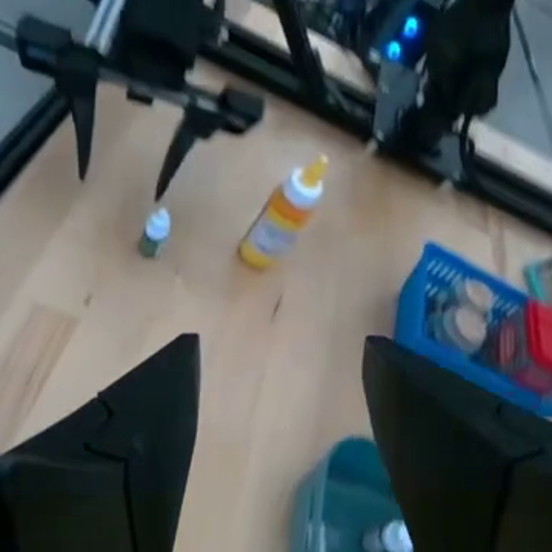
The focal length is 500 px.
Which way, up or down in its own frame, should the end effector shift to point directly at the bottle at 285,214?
Shift down.
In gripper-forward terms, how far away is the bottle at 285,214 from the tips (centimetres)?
Around 27.5 cm forward.
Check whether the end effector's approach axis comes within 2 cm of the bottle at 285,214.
no
